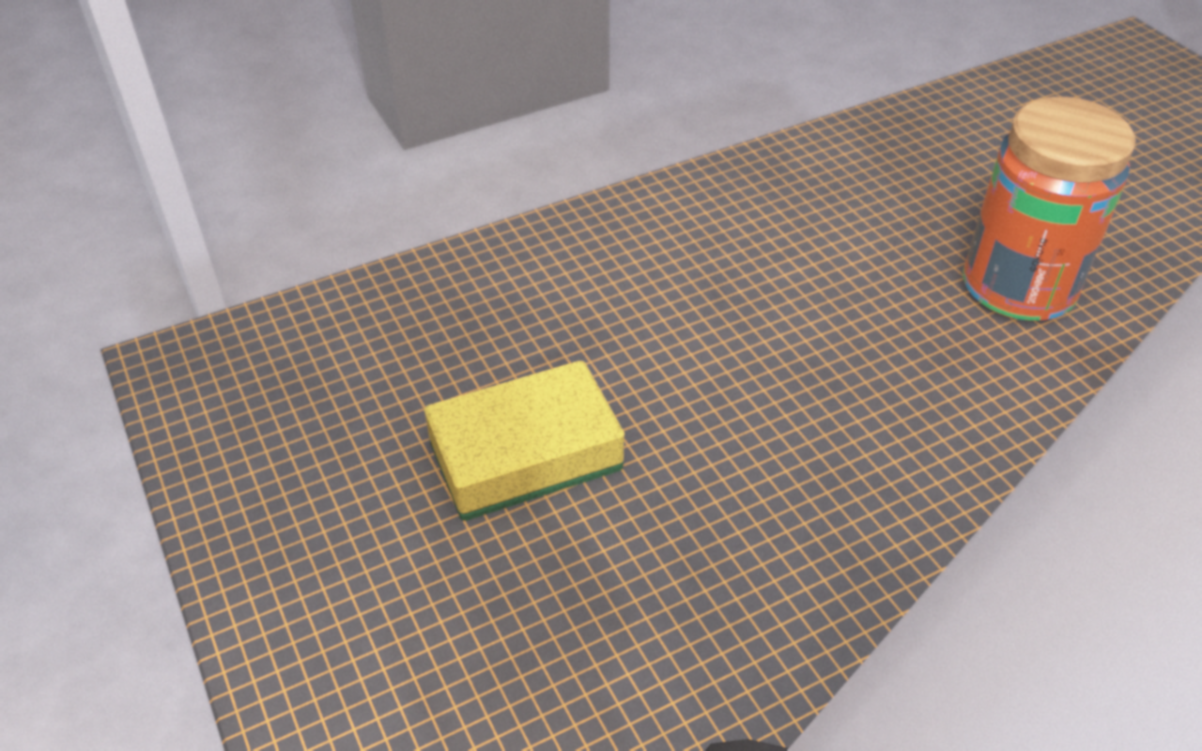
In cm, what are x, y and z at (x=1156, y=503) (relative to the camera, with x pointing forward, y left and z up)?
(11.0, -5.4, -1.2)

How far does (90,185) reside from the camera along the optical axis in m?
1.966

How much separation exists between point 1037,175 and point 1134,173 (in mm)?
222

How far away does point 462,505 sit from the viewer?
0.582 meters

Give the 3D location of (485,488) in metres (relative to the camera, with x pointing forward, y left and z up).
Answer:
(0.580, 0.059, -0.058)

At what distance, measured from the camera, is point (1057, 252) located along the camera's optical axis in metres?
0.649

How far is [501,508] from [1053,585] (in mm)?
484

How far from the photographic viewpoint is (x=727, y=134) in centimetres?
206.4

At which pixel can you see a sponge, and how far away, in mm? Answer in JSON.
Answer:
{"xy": [524, 439], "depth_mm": 590}

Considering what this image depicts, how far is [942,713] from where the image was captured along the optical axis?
0.487 ft

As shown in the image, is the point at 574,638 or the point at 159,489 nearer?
the point at 574,638

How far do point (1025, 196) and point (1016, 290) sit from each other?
0.213ft

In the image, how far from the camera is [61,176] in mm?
1985

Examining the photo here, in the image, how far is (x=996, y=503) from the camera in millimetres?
600

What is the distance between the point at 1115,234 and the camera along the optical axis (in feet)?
2.469

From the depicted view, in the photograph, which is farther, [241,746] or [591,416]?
[591,416]

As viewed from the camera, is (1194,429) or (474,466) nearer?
(1194,429)

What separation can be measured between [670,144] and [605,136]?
11.9 cm
